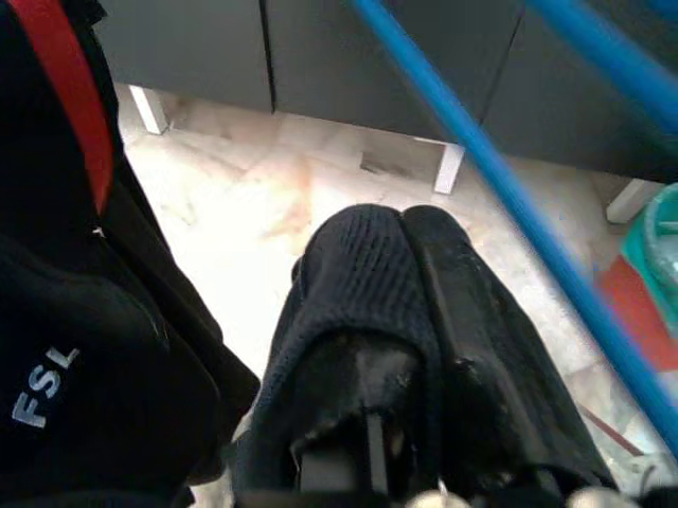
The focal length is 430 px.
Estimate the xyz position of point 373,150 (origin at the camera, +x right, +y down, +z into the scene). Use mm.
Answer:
(85, -236, 1044)

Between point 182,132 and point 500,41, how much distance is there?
782 millimetres

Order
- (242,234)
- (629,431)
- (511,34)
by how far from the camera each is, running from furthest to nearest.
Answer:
(242,234) → (629,431) → (511,34)

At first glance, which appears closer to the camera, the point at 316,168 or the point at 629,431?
the point at 629,431

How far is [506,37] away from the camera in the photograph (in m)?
0.57

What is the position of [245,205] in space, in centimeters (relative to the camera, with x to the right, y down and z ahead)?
(-20.7, -9.3, 95.2)

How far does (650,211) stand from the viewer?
66.0 cm

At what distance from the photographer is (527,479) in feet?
0.21

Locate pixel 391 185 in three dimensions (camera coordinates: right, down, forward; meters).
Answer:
(0.121, -0.143, 0.982)

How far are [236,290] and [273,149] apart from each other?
0.38m

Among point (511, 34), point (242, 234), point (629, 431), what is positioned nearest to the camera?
point (511, 34)

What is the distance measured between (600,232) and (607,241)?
25mm

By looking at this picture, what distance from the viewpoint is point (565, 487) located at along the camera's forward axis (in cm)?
6.5

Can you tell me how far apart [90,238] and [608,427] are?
2.639 feet

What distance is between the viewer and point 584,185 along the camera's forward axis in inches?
38.36

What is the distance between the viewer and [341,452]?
68mm

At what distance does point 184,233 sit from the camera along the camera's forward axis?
3.005ft

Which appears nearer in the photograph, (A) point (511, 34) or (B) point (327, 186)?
(A) point (511, 34)

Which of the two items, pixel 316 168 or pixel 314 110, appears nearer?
pixel 314 110

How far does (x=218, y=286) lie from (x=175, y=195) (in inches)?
10.29

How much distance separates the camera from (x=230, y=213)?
0.94 metres

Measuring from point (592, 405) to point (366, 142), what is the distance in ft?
2.38

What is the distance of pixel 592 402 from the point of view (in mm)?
721
